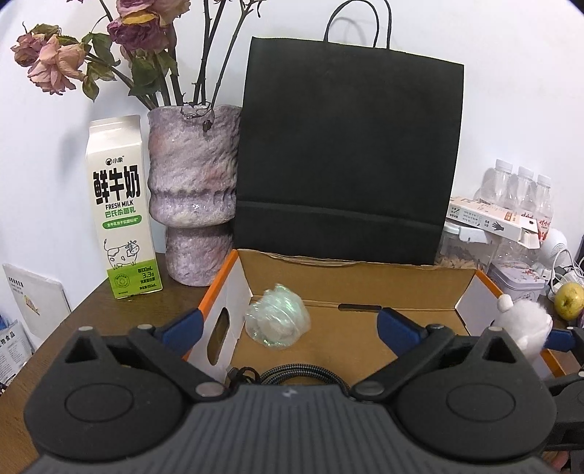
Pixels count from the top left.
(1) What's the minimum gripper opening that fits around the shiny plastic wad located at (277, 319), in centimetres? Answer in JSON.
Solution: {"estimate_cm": 6.7}
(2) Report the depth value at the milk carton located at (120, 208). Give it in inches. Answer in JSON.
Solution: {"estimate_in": 10.8}
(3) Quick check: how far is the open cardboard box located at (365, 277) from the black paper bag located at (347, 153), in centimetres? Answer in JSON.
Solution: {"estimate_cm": 14.7}
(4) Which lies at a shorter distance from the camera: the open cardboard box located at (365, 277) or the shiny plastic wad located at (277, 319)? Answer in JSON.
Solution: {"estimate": "shiny plastic wad"}
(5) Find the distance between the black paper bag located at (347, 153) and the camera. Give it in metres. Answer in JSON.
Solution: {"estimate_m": 0.281}
